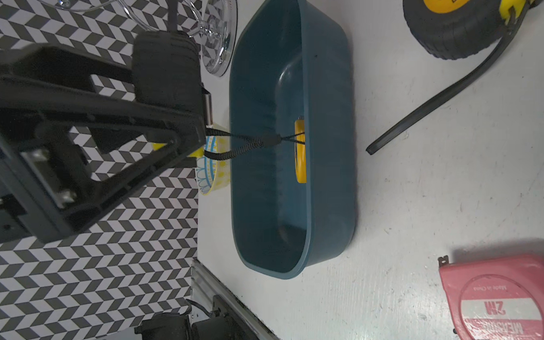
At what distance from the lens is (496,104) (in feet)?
0.482

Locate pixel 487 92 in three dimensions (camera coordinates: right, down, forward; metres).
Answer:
(0.132, -0.044, 0.152)

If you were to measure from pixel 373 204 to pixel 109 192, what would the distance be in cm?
18.5

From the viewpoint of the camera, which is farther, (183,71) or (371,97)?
(371,97)

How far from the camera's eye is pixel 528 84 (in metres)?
0.134

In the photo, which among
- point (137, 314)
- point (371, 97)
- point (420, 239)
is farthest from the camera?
point (137, 314)

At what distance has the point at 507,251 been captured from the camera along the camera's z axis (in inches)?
5.33

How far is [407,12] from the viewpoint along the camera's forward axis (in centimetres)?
16.8

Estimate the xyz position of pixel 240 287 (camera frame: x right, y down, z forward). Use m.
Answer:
(-0.050, 0.186, 0.451)

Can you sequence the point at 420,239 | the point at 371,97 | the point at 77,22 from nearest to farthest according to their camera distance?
the point at 420,239 → the point at 371,97 → the point at 77,22

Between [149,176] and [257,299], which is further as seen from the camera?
[257,299]

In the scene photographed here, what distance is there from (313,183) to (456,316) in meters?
0.123

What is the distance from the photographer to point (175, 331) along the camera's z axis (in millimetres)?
413

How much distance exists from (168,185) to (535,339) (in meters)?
0.721

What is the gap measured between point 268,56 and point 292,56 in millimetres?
31

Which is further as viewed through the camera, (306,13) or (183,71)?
(306,13)

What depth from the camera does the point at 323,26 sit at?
240 millimetres

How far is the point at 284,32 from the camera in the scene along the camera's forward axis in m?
0.310

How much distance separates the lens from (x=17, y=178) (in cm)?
14.2

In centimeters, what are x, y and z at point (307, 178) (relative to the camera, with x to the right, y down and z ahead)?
(2.9, 0.7, 20.6)

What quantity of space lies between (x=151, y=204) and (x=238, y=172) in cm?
44.2

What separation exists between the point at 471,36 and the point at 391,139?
84 millimetres

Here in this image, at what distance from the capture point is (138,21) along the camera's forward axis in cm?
67.5
